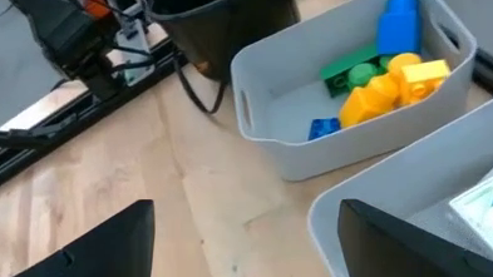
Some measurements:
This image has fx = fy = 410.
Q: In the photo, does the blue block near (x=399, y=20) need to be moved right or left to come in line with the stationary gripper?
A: left
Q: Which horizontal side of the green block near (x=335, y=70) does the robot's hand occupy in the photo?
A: left
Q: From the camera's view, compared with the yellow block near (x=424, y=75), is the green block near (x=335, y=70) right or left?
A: left
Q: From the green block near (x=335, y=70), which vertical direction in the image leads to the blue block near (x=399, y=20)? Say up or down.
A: up
